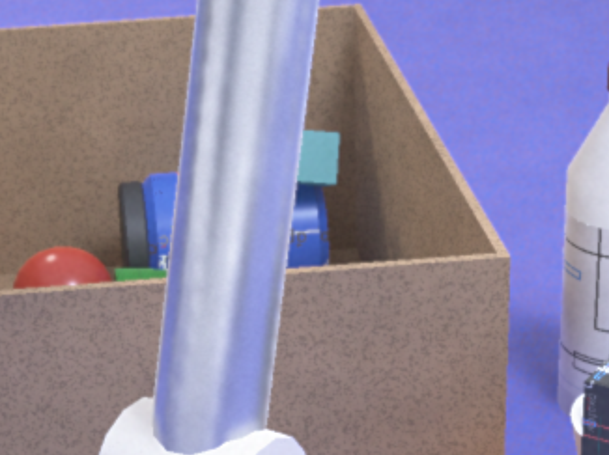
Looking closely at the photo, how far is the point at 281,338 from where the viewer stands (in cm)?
88.7

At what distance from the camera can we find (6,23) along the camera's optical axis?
1.809 meters

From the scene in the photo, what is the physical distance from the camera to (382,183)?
3.900ft

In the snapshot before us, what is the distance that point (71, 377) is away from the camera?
87.9 cm

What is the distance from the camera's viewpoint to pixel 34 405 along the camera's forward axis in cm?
88.2

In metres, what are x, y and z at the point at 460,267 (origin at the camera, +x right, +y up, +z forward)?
(0.070, -0.018, 0.885)

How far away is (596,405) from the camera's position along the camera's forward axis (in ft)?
2.587

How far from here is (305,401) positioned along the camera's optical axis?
2.956 ft

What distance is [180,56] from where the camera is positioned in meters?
1.242

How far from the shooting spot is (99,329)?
0.872 metres
